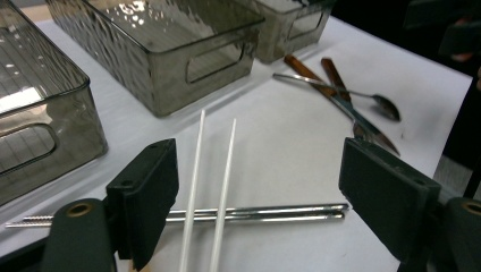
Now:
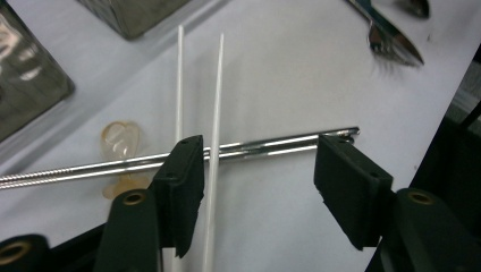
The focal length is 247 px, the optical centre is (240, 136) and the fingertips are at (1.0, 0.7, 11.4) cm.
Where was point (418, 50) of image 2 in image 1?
[394, 145]
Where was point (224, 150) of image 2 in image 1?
[229, 212]
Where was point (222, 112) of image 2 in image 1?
[230, 181]
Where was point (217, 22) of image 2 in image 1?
[230, 110]
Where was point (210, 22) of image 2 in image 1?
[224, 109]
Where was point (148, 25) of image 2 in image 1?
[175, 108]
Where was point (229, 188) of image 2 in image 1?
[231, 250]
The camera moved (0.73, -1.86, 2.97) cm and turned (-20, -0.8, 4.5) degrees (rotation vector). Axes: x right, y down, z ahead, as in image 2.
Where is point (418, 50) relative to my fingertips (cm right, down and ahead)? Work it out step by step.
Match in image 1: (394, 145)
Lens distortion: small
With the camera's turn undone = (394, 145) rotated by (20, 0.8, -4.5) degrees = (405, 42)
Disparity in x = 405 − 418 = -13 px
Pixels from centre = 405 − 240 = 165 px
Depth = (focal length × move right − pixels from centre × move ahead) ÷ disparity = (247 × 0.73 − 165 × 2.97) ÷ (-13) = (180.31 − 490.05) ÷ (-13) = -309.74 ÷ (-13) = 23.8 cm
Right of the camera ≈ 17.3 cm
Down from the camera ≈ -8.4 cm
Offset = (right, down, depth) − fingertips = (17.3, -8.4, 23.8) − (1.0, 0.7, 11.4) = (16.3, -9.1, 12.4) cm
Is that point where the fingertips would close? no
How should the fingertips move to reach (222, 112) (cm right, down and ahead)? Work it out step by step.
Match in image 1: (230, 181)
Lens distortion: small
With the camera's turn undone = (230, 181) rotated by (20, 0.8, -4.5) degrees = (234, 94)
Disparity in y = 94 − 112 = -18 px
Pixels from centre = 94 − 136 = -42 px
Depth = (focal length × move down − pixels from centre × move ahead) ÷ disparity = (247 × (-1.86) − (-42) × 2.97) ÷ (-18) = (-459.42 − (-124.74)) ÷ (-18) = -334.68 ÷ (-18) = 18.6 cm
Right of the camera = (x − centre x) × depth ÷ focal length = (222 − 240) × 18.6 ÷ 247 = -1.4 cm
Down from the camera = (y − centre y) × depth ÷ focal length = (112 − 136) × 18.6 ÷ 247 = -1.8 cm
Offset = (right, down, depth) − fingertips = (-1.4, -1.8, 18.6) − (1.0, 0.7, 11.4) = (-2.4, -2.5, 7.2) cm
Is that point where the fingertips would close? no
